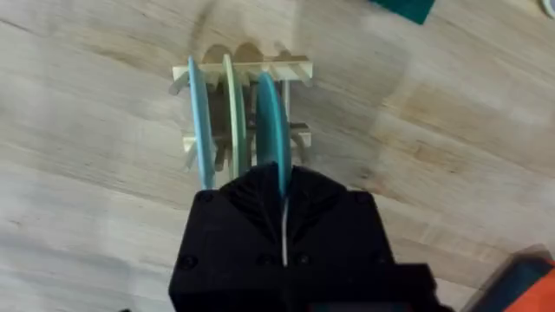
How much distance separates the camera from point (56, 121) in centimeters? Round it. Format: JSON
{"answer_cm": 31}
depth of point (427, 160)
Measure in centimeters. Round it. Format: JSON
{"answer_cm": 36}
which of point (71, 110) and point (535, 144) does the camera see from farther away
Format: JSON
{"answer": "point (535, 144)"}
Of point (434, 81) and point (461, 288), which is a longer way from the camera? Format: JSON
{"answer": "point (461, 288)"}
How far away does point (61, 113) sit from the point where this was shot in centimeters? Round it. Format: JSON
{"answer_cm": 30}
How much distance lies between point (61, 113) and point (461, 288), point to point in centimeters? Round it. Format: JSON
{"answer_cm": 54}
